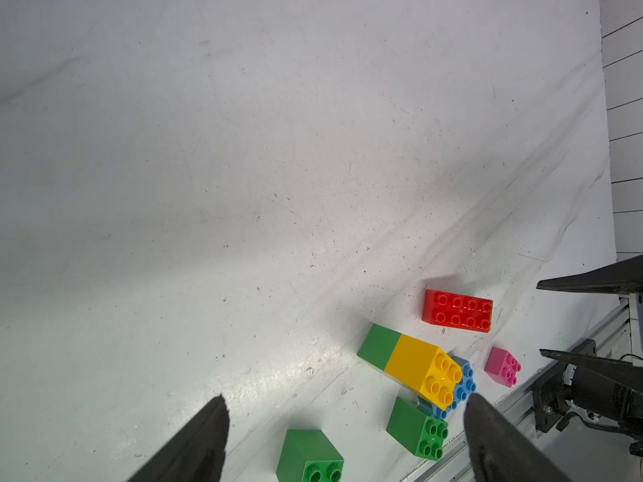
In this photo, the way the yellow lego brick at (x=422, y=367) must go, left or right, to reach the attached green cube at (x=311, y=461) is left.
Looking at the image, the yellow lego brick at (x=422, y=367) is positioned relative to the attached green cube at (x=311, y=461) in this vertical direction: up.
